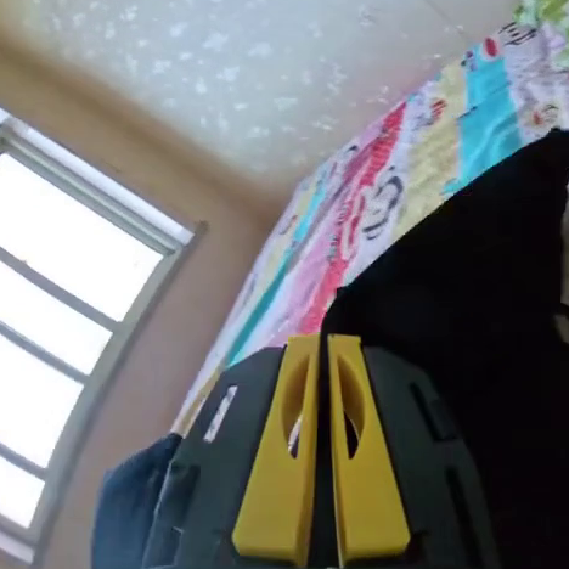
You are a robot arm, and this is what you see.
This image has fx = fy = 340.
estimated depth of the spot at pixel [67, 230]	1.92 meters
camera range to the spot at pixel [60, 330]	1.73 meters
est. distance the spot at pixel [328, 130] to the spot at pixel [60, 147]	1.61 meters
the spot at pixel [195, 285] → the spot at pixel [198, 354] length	0.38 meters
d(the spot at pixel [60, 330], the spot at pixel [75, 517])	1.03 meters
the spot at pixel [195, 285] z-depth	1.85 meters
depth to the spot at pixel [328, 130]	1.41 meters
